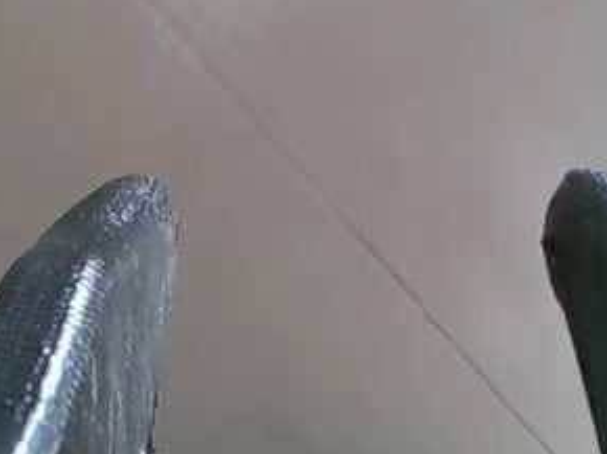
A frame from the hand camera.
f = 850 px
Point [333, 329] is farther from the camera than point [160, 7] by 6.7 centimeters.
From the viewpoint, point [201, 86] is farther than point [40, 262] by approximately 27.3 centimeters.
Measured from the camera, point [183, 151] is 36.6 centimeters away.
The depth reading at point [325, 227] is 37.4 centimeters.
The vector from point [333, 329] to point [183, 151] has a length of 10.9 centimeters.
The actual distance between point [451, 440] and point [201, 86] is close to 21.1 centimeters.
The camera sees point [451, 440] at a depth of 42.5 centimeters.
